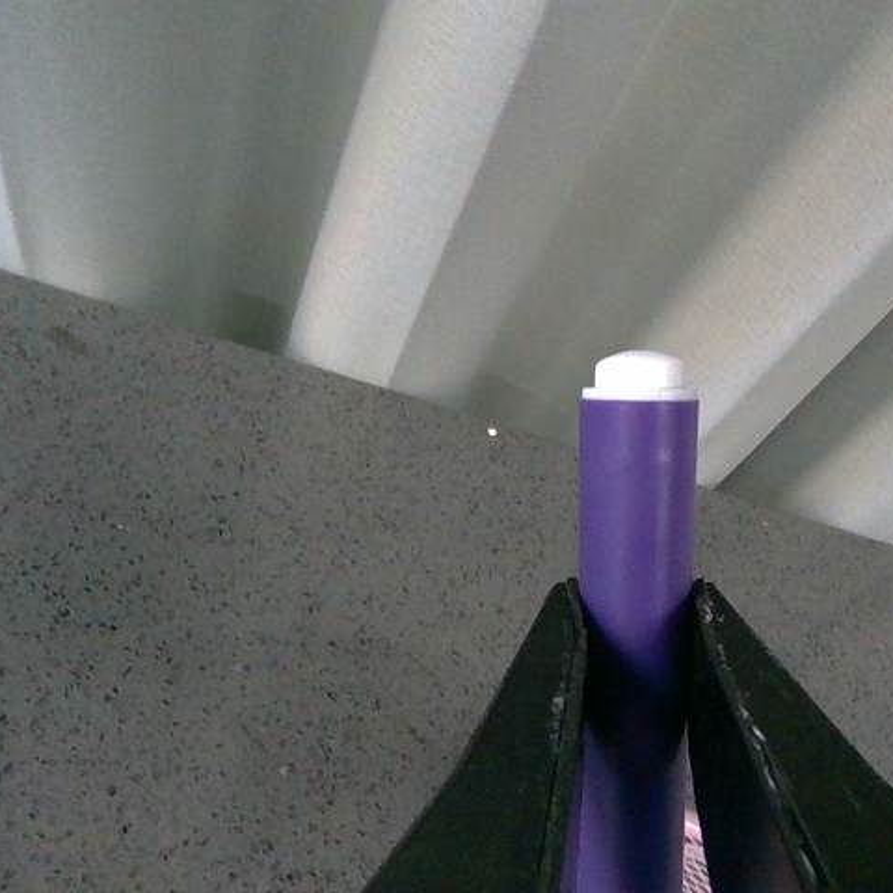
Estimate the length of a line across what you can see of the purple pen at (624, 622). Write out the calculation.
Real size ≈ 1.2 cm
Edges: (589, 621), (685, 624)
Size in pixels = sqrt((685 - 589)^2 + (624 - 621)^2) = 96 px
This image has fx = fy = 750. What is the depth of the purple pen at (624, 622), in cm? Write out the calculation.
Distance = focal length * real size / size in pixels = 750 * 1.2 / 96 = 9.4 cm
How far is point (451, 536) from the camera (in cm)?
30.7
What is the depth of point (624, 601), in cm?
8.9
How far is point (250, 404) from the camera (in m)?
0.30
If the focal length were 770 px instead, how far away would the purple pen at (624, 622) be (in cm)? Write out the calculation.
Distance = focal length * real size / size in pixels = 770 * 1.2 / 96 = 9.6 cm
